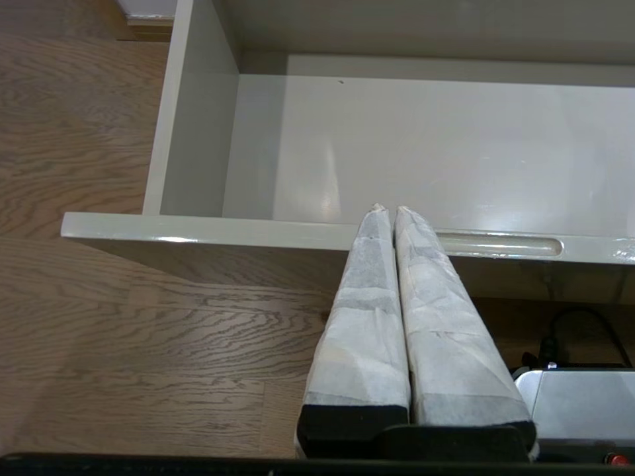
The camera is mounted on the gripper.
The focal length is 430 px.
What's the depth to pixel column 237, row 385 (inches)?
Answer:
34.3 inches
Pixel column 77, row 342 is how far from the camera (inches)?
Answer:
36.8 inches
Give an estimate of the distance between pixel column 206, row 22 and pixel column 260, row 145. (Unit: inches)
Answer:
5.9 inches
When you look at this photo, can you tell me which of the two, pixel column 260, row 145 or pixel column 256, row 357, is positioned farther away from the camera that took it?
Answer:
pixel column 256, row 357
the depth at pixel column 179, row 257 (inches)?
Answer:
15.3 inches
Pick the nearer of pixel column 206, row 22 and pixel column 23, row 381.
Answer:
pixel column 206, row 22
